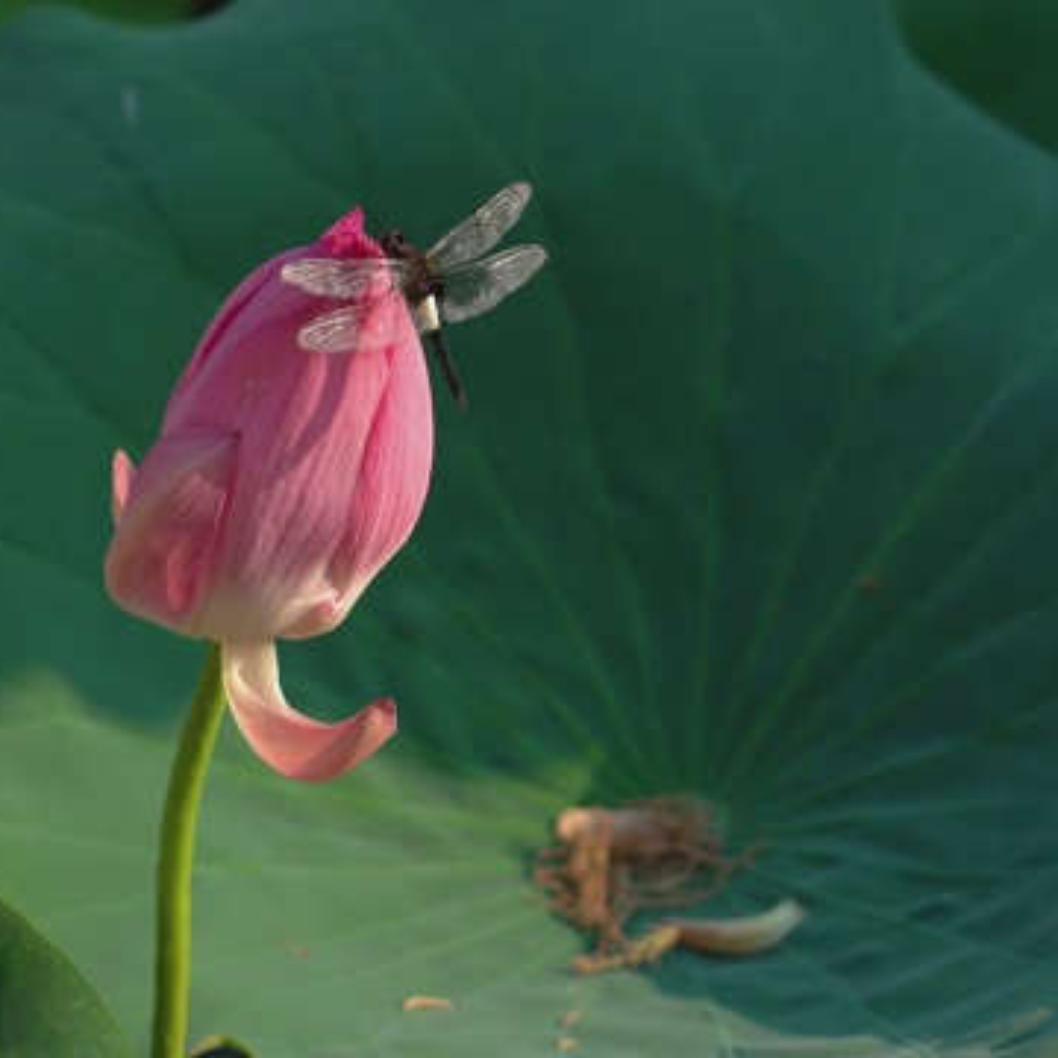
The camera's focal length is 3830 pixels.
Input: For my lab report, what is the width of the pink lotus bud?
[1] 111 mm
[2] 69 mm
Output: 2
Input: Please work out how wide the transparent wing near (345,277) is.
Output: 8 mm
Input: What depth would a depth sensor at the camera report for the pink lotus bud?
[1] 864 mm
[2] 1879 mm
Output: 1
